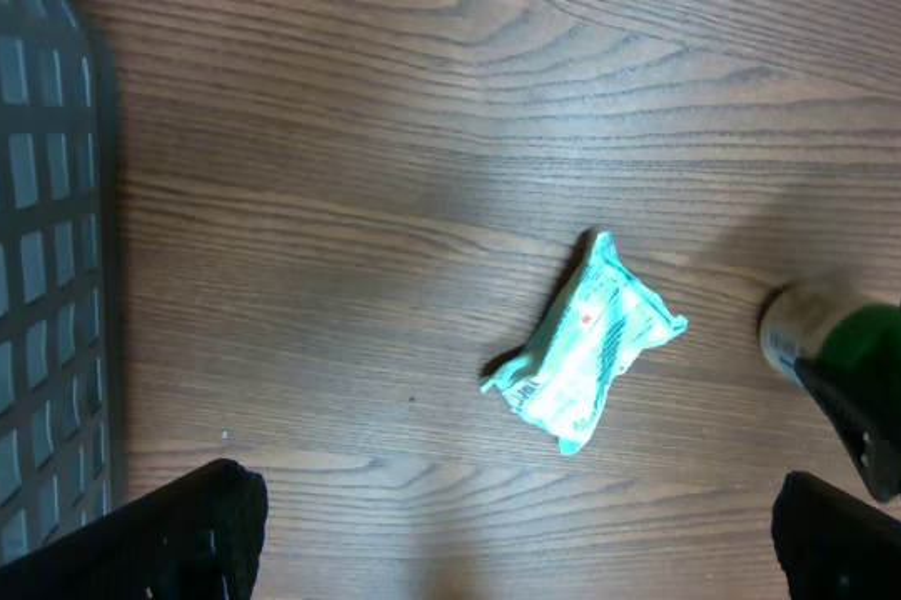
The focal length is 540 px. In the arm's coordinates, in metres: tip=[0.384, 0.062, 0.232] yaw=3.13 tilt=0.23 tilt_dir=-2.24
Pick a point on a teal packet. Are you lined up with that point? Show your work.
Teal packet: at (609, 319)
Spot straight below the gripper: (458, 250)
Offset right in the image ~ 0.084 m
Offset up in the image ~ -0.035 m
Image right, in the arm's axes = (cos(yaw), sin(yaw)) = (cos(3.13), sin(3.13)) = (-1.000, 0.012)
Image up, in the arm's axes = (-sin(yaw), cos(yaw)) = (-0.012, -1.000)
Move = offset right * image right + offset up * image up = 0.084 * (-1.000, 0.012) + (-0.035) * (-0.012, -1.000) = (-0.084, 0.036) m
Target = tip + move = (0.384, 0.062) + (-0.084, 0.036) = (0.300, 0.098) m
Length of the move = sqrt((-0.084)**2 + 0.036**2) = 0.091 m
Lined up (within 0.02 m)? 0.091 >= 0.02, so no
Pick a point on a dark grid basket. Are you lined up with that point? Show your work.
Dark grid basket: at (54, 482)
Spot straight below the gripper: (458, 250)
Offset right in the image ~ -0.183 m
Offset up in the image ~ -0.084 m
Image right, in the arm's axes = (cos(yaw), sin(yaw)) = (cos(3.13), sin(3.13)) = (-1.000, 0.012)
Image up, in the arm's axes = (-sin(yaw), cos(yaw)) = (-0.012, -1.000)
Move = offset right * image right + offset up * image up = -0.183 * (-1.000, 0.012) + (-0.084) * (-0.012, -1.000) = (0.184, 0.082) m
Target = tip + move = (0.384, 0.062) + (0.184, 0.082) = (0.568, 0.144) m
Length of the move = sqrt(0.184**2 + 0.082**2) = 0.201 m
Lined up (within 0.02 m)? 0.201 >= 0.02, so no
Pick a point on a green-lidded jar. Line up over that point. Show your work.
Green-lidded jar: at (828, 324)
Spot straight below the gripper: (458, 250)
Offset right in the image ~ 0.200 m
Offset up in the image ~ -0.033 m
Image right, in the arm's axes = (cos(yaw), sin(yaw)) = (cos(3.13), sin(3.13)) = (-1.000, 0.012)
Image up, in the arm's axes = (-sin(yaw), cos(yaw)) = (-0.012, -1.000)
Move = offset right * image right + offset up * image up = 0.200 * (-1.000, 0.012) + (-0.033) * (-0.012, -1.000) = (-0.200, 0.035) m
Target = tip + move = (0.384, 0.062) + (-0.200, 0.035) = (0.184, 0.097) m
Length of the move = sqrt((-0.200)**2 + 0.035**2) = 0.203 m
Lined up before moving (within 0.02 m)? 0.203 >= 0.02, so no
